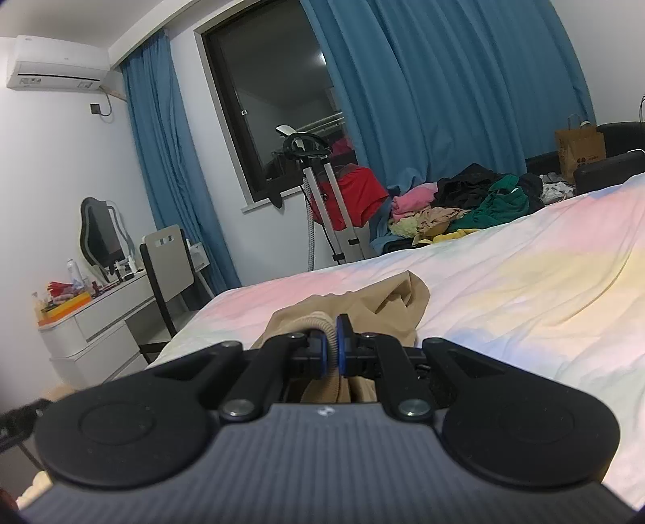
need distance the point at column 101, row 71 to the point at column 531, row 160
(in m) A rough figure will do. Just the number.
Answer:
2.9
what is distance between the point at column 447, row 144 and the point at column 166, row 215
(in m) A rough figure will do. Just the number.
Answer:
2.0
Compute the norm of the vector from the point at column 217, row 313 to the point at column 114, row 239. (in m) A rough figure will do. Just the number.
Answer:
1.5
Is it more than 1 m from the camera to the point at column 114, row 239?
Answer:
Yes
